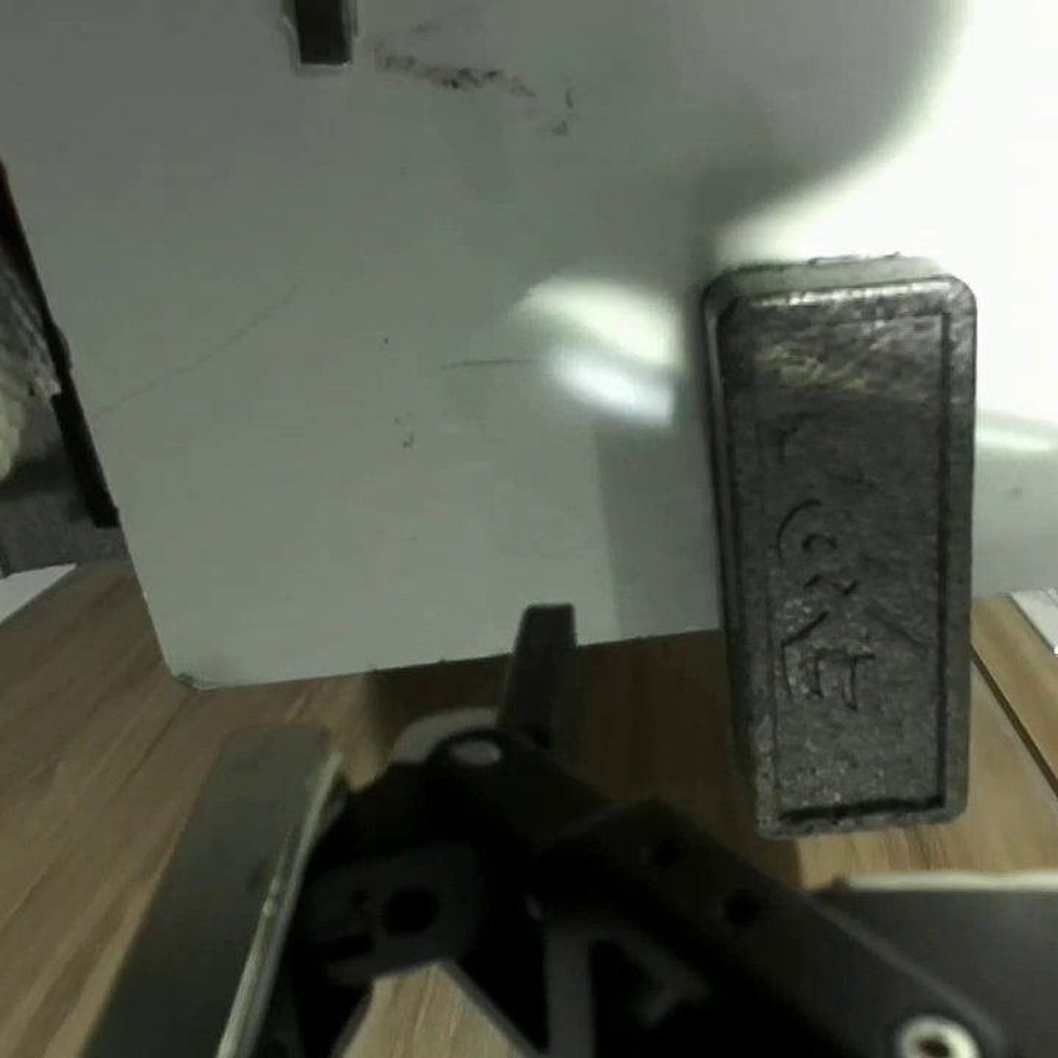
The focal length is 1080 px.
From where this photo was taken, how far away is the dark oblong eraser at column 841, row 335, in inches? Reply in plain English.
Looks like 7.9 inches.
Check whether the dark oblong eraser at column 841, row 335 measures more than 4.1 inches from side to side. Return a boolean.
false
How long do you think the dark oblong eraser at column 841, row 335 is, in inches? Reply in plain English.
Estimated 4.8 inches.
